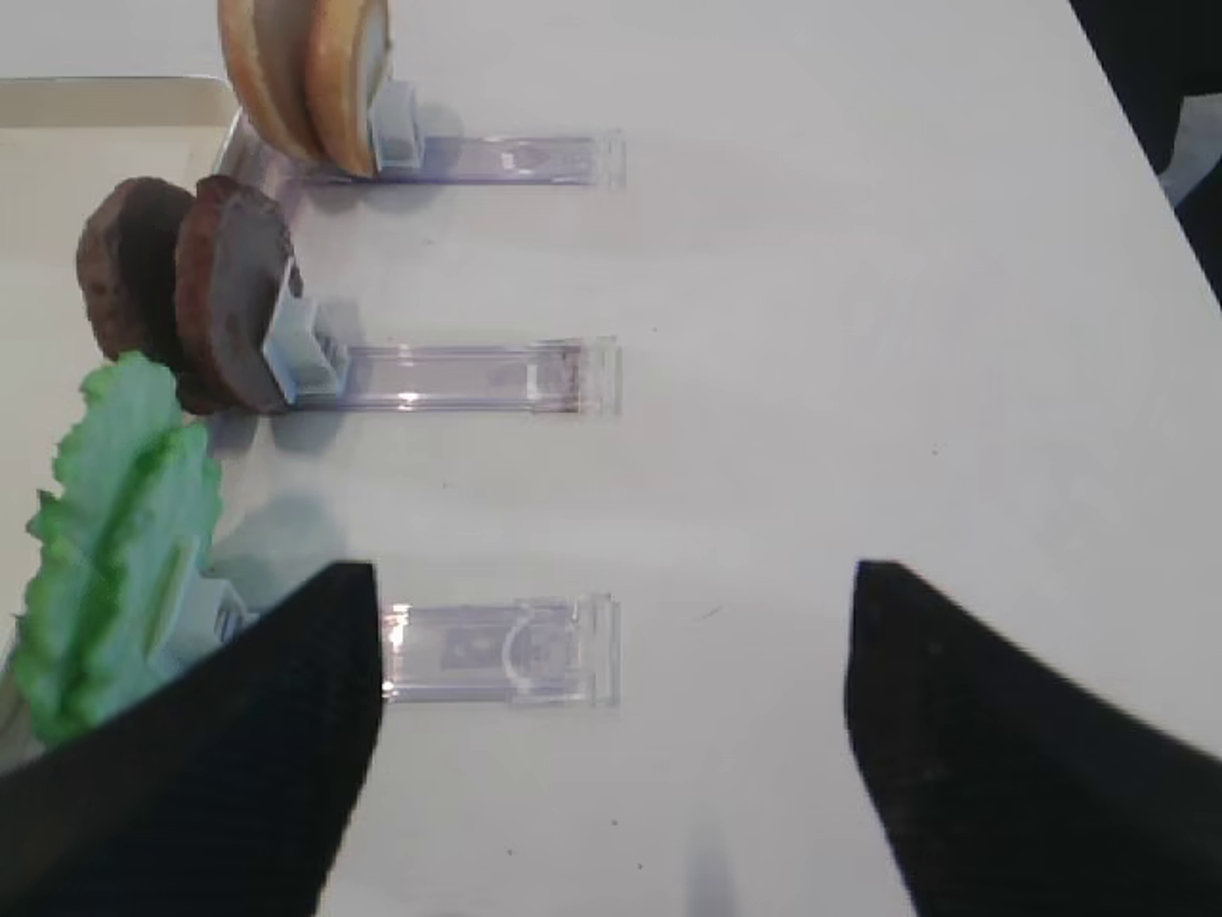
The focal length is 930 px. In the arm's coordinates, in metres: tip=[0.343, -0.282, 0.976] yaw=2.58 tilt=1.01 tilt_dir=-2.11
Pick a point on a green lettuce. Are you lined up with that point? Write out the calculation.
Green lettuce: at (115, 537)
Where the gripper would land if lowered vertically: (634, 906)
Error right in the picture ≈ -0.134 m
Error up in the picture ≈ 0.073 m
Picture right, in the arm's axes = (cos(yaw), sin(yaw)) = (cos(2.58), sin(2.58)) = (-0.846, 0.533)
Picture up, in the arm's axes = (-sin(yaw), cos(yaw)) = (-0.533, -0.846)
Move = error right × picture right + error up × picture up = -0.134 × (-0.846, 0.533) + 0.073 × (-0.533, -0.846) = (0.074, -0.133) m
New position = tip + move = (0.343, -0.282) + (0.074, -0.133) = (0.417, -0.415) m
Length of the move = √(0.074² + (-0.133)²) = 0.152 m
Lined up (within 0.02 m)? 0.152 ≥ 0.02, so no
